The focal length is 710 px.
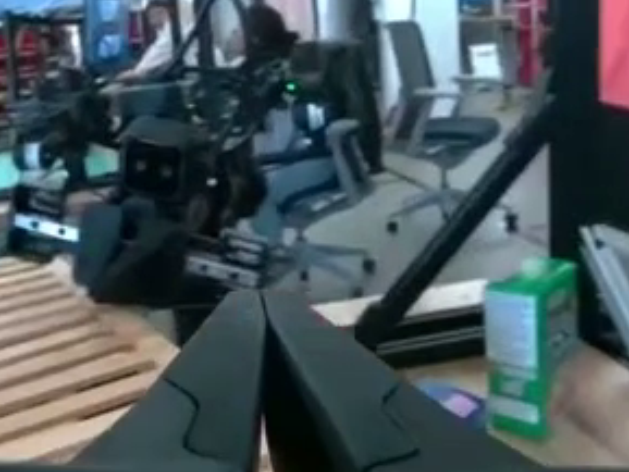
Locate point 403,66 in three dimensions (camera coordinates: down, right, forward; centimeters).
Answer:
(-90.8, 46.1, 384.0)

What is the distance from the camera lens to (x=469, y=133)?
3.808 metres

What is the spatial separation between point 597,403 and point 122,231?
40.9 centimetres

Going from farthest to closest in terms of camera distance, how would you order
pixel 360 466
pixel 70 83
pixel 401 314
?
pixel 70 83 > pixel 401 314 > pixel 360 466

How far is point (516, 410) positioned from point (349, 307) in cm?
23.4

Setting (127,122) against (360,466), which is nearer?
(360,466)

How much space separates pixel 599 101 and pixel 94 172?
4.375 feet

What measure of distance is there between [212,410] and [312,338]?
0.076ft

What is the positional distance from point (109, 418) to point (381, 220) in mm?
3540

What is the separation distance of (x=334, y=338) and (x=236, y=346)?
0.013 m

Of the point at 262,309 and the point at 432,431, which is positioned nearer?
the point at 432,431

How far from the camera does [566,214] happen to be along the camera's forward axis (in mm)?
693

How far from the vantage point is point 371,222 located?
378.7cm

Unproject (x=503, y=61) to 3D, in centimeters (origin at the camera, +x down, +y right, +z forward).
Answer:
(-129.1, 137.1, 541.8)

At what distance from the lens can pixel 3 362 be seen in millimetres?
359

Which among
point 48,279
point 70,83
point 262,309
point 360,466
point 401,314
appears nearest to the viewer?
point 360,466

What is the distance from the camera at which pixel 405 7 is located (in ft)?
16.780

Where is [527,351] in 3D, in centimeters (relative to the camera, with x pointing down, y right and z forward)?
(8.3, 15.2, 54.8)

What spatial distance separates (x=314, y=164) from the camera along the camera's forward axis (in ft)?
6.154

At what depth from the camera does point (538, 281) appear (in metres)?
0.550

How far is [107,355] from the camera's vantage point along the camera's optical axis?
0.365 m

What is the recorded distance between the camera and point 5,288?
1.557 feet
